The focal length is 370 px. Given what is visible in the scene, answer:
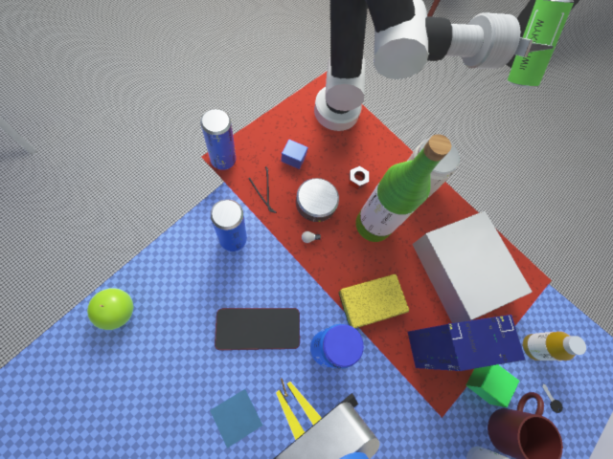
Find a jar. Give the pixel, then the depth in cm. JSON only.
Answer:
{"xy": [337, 346], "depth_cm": 52.2}

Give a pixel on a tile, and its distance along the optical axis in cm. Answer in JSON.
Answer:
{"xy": [236, 418], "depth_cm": 60.6}

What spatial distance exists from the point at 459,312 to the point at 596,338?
1.015ft

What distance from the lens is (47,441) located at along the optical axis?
56.9cm

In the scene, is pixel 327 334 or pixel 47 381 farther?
pixel 47 381

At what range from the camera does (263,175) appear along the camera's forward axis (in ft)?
2.497

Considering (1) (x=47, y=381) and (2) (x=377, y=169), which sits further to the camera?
(2) (x=377, y=169)

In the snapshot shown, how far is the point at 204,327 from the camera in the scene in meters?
0.650

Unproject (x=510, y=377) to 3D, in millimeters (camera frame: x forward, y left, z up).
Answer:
(628, -352, -254)

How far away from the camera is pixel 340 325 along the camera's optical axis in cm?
53.3

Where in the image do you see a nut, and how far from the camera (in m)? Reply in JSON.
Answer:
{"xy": [358, 183], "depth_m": 0.757}

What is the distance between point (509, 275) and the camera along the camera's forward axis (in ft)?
2.205

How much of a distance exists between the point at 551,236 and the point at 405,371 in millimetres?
1427

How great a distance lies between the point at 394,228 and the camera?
66.6 centimetres

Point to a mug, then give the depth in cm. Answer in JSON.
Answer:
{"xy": [533, 431], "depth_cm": 63.4}

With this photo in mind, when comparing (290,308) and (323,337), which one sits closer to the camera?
(323,337)

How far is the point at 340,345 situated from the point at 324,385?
0.160 m

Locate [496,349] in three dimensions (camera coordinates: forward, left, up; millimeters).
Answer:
(530, -276, -174)

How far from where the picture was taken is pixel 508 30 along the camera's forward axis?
55.6cm

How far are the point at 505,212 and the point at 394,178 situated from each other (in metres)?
1.406

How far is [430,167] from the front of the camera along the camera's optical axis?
1.634 feet
